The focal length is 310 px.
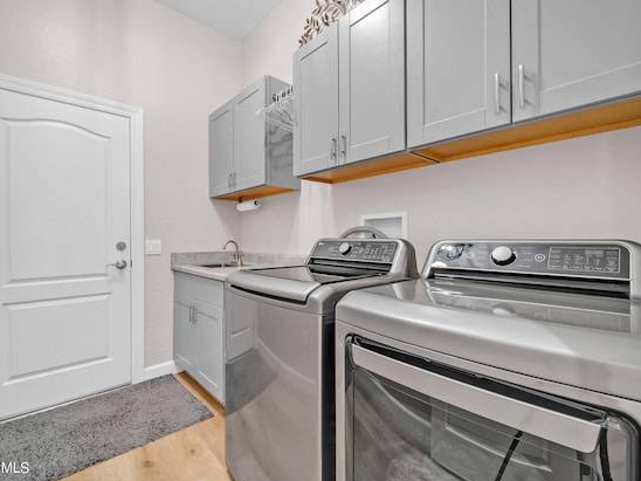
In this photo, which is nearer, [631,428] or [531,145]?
[631,428]

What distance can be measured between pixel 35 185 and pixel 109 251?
0.60 meters

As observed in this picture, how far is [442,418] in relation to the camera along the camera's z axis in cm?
71

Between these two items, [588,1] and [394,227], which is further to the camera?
[394,227]

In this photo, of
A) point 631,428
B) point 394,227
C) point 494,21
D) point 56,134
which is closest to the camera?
point 631,428

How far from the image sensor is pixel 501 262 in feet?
3.47

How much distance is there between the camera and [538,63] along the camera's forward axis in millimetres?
934

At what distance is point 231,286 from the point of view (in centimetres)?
134

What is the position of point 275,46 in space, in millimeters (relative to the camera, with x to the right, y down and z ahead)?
(-377, -1623, 2588)

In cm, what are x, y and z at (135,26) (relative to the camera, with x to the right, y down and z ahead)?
(-146, -169, 244)

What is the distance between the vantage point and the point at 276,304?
108 cm

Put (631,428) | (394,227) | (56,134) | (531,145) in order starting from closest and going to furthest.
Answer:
(631,428) → (531,145) → (394,227) → (56,134)

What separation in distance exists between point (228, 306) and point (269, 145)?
4.00ft

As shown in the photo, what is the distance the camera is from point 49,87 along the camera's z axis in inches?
82.1

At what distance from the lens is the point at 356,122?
145 cm

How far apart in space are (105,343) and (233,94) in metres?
2.41

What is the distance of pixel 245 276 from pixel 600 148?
1.40 metres

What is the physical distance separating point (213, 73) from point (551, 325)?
10.4 ft

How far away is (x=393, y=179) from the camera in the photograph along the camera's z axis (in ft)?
5.65

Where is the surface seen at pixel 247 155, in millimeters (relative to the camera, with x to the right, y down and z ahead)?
(-543, -634, 2299)

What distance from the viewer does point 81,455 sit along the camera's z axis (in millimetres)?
1592

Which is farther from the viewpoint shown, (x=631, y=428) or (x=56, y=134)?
(x=56, y=134)

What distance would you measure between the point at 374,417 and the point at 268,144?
1.79 metres
